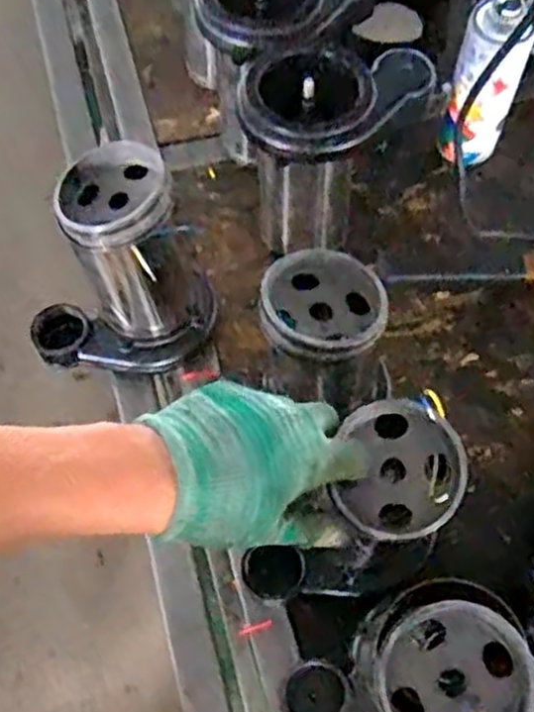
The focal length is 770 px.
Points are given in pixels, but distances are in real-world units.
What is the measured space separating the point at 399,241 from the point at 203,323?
24.2 cm

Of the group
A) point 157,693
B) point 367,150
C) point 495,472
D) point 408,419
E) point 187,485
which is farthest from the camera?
point 157,693

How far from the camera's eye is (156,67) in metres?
1.067

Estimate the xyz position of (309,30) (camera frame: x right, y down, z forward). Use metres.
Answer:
(0.039, -0.287, 0.704)

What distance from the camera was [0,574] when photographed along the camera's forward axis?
4.780 feet

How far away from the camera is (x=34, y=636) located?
1.411m

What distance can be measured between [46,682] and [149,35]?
3.589ft

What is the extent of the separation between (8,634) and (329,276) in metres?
1.143

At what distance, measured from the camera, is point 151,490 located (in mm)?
409

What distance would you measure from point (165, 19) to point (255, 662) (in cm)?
83.6

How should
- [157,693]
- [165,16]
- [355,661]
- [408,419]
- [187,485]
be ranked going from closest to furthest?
[187,485]
[408,419]
[355,661]
[165,16]
[157,693]

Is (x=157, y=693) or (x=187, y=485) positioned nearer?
(x=187, y=485)

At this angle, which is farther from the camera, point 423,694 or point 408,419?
point 408,419

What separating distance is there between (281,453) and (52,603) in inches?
45.86

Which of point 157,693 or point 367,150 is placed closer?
point 367,150

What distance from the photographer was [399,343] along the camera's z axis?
75.7 cm

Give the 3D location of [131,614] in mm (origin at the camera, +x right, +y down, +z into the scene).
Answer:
(-254, 489, 1427)

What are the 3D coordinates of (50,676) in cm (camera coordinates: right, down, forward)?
(-39.5, 58.7, 138.1)

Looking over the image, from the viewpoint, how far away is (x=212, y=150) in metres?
0.882

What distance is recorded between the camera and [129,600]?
1438 millimetres

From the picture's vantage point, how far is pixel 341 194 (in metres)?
0.790

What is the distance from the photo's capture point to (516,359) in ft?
2.428

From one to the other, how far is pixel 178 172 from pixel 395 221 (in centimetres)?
24.8
